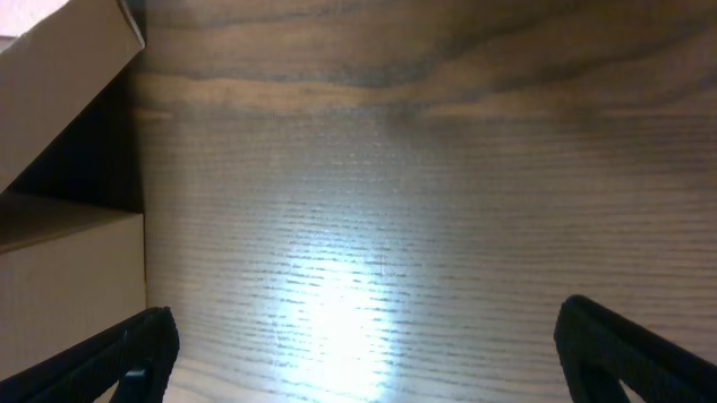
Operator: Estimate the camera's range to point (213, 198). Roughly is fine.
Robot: Somewhere near 21 centimetres.
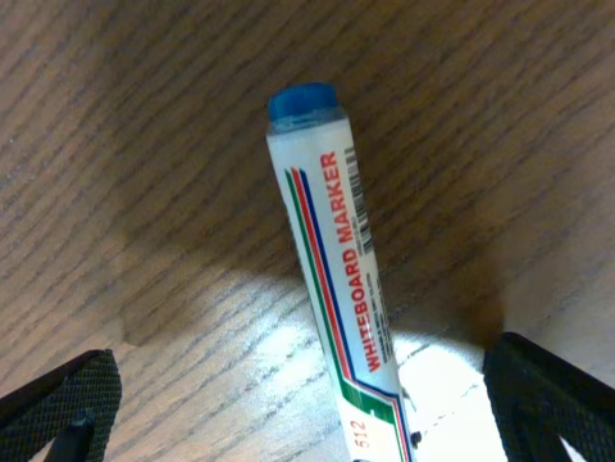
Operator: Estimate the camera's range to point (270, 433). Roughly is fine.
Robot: Somewhere near 11 centimetres.
